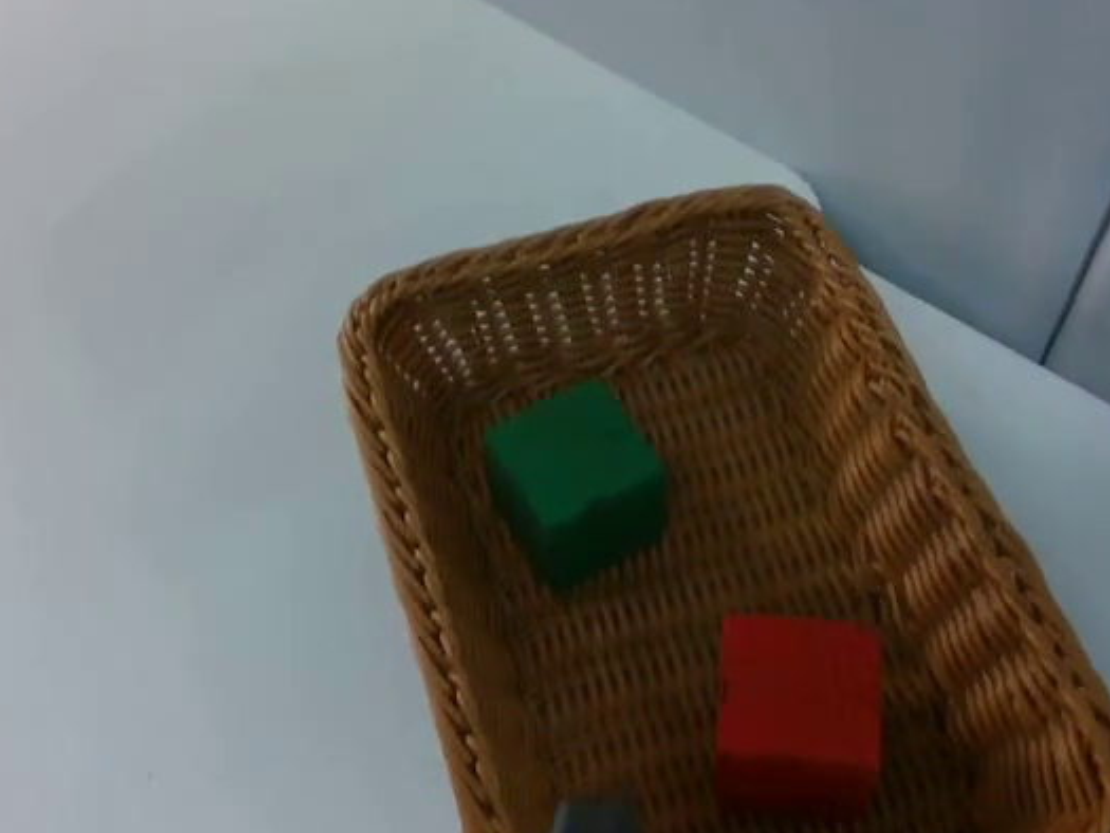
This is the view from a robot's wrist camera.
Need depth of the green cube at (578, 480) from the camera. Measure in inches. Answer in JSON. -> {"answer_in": 17.4}
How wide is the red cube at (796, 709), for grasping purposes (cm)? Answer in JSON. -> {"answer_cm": 4.9}
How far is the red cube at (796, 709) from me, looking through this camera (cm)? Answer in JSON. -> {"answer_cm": 39.6}
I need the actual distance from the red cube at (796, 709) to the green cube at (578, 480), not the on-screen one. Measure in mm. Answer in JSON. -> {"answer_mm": 108}
